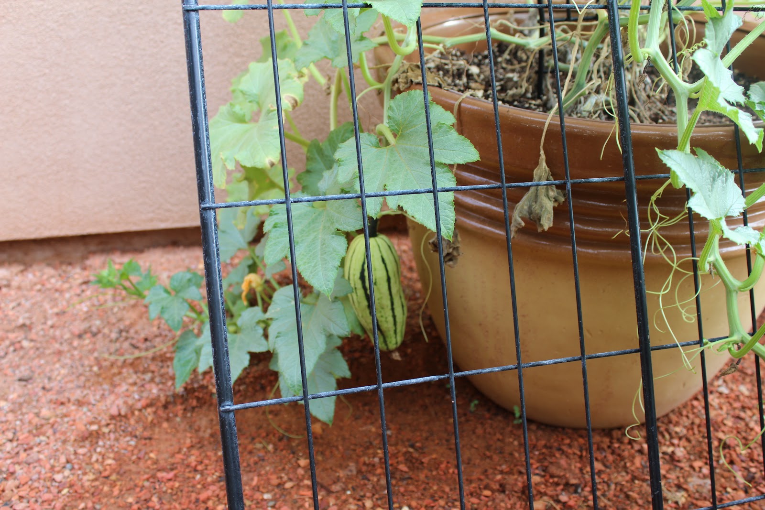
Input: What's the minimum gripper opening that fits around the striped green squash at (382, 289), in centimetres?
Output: Around 5.7 centimetres
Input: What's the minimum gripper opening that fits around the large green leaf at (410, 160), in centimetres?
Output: Around 12.3 centimetres
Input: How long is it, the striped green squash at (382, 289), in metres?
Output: Around 0.132 metres
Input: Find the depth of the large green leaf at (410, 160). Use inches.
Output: Around 31.0 inches
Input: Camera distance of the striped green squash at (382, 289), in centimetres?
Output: Around 96.7 centimetres
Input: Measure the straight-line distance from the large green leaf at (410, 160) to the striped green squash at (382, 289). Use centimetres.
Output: Around 21.9 centimetres
